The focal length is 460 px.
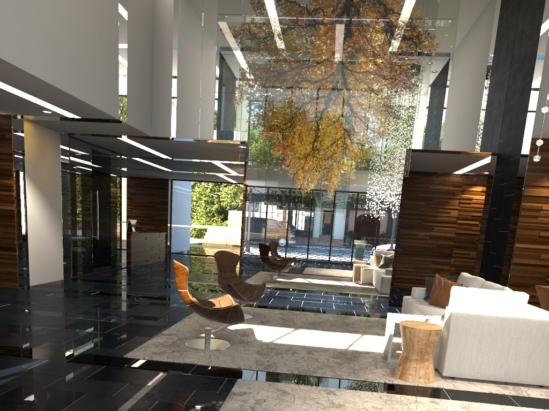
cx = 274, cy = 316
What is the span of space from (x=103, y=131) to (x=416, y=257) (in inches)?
291

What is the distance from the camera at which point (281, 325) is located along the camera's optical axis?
6.28 m

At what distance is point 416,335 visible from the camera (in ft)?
13.6

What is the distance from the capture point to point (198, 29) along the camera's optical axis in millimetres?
8091

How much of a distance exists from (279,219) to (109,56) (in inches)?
144

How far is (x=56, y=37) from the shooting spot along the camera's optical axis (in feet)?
17.9

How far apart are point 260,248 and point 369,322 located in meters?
2.80

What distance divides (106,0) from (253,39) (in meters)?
2.15

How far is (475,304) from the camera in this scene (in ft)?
14.6

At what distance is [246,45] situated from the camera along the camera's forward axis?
720cm

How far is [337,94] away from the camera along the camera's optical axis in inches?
283

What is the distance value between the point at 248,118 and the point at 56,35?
9.53ft

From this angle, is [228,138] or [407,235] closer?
[228,138]

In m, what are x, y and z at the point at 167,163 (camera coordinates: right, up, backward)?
(-2.92, 4.16, -12.56)

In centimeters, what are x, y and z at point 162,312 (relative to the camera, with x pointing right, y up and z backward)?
(-162, 6, -670)

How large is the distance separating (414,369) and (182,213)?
49.8 feet

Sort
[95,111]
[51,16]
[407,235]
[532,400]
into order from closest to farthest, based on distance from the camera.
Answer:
[532,400]
[51,16]
[95,111]
[407,235]

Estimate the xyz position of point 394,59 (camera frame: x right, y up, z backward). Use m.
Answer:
(1.82, 3.90, -6.99)

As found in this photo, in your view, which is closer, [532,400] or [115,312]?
[532,400]

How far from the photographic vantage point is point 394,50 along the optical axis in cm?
697

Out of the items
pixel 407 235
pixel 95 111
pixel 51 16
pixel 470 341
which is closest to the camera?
pixel 470 341

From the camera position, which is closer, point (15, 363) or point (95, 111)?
point (15, 363)

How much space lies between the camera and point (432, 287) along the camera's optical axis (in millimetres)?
6415
